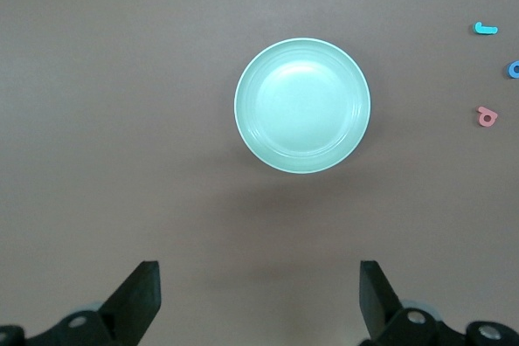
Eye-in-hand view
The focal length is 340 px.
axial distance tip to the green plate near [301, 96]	35.6 cm
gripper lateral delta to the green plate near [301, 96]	3.9 cm to the right
